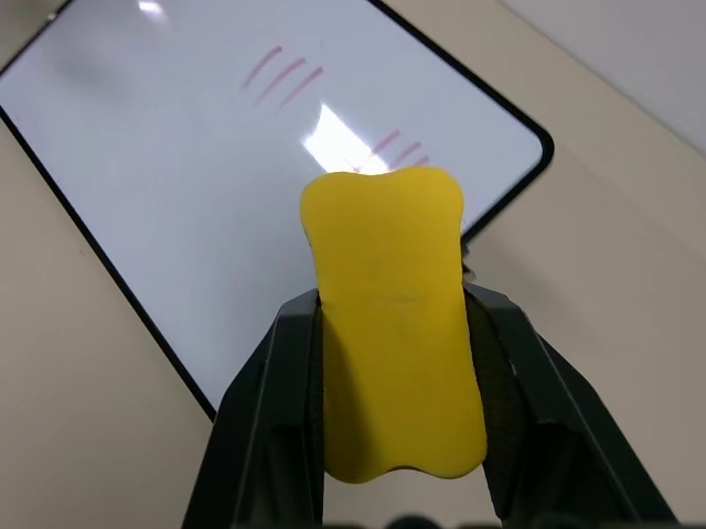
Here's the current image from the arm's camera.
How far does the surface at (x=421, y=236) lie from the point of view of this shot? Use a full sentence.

The scene depth at the surface at (x=421, y=236) is 9.2 cm.

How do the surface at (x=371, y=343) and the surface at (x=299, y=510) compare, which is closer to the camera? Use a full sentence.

The nearer to the camera, of the surface at (x=371, y=343) and the surface at (x=299, y=510), is the surface at (x=299, y=510).

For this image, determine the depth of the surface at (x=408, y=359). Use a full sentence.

The estimated depth of the surface at (x=408, y=359) from the camera is 8.6 cm.

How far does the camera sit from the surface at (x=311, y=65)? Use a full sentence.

Looking through the camera, the surface at (x=311, y=65) is about 17.3 cm away.

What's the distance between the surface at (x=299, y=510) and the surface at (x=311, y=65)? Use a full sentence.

distance from the surface at (x=299, y=510) to the surface at (x=311, y=65) is roughly 15.9 cm

